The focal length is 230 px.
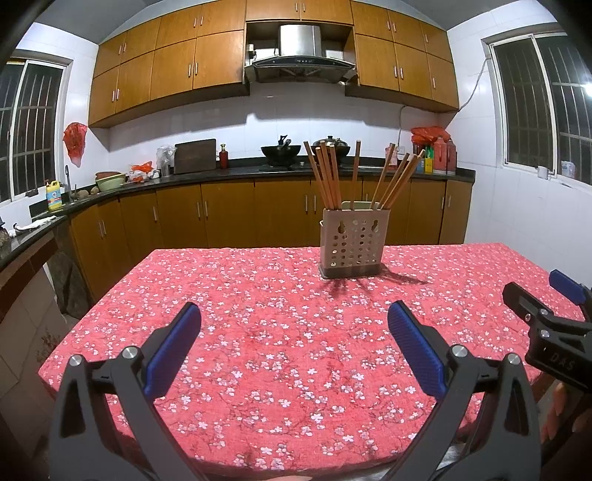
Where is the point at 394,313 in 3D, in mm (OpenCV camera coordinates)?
(52, 38, 108)

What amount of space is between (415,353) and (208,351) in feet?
0.888

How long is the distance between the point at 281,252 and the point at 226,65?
1.636m

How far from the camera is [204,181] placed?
142.8cm

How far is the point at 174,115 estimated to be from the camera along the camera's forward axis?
170.7cm

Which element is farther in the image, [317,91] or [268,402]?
[317,91]

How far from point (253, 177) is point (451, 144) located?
184.8 cm

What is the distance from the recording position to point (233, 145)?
1.869 metres

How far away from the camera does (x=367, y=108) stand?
6.011 ft

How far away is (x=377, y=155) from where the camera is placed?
6.543 feet

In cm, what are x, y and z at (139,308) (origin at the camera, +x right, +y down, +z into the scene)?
(-28.4, 12.3, 33.1)

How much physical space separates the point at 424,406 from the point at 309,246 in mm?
1505

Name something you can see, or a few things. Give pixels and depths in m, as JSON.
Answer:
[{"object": "kitchen counter", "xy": [259, 172], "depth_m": 1.454}, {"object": "red floral cloth", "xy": [281, 333], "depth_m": 0.307}, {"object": "beige perforated utensil holder", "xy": [350, 242], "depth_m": 0.427}]

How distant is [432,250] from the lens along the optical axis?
1.867ft

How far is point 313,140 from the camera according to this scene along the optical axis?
6.274 ft

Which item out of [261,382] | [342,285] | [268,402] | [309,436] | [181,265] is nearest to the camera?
[309,436]

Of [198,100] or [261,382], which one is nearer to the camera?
[261,382]

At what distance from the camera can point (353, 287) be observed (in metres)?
0.415
